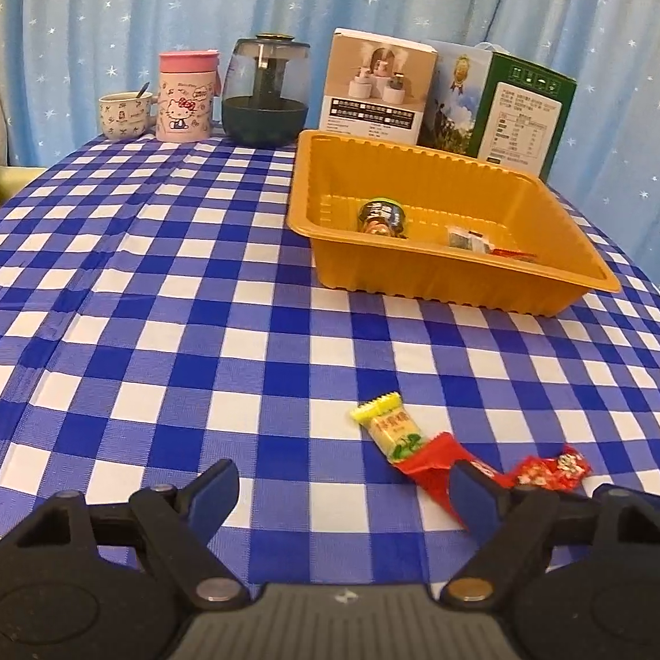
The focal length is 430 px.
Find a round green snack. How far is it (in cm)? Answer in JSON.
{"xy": [381, 217], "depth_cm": 38.5}
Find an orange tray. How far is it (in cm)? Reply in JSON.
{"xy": [478, 286], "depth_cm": 32.0}
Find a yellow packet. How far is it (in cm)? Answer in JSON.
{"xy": [389, 433], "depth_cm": 22.7}
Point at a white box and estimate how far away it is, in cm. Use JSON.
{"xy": [377, 90], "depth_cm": 47.4}
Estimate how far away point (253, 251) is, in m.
0.347
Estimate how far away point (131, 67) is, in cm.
72.7
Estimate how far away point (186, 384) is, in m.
0.239
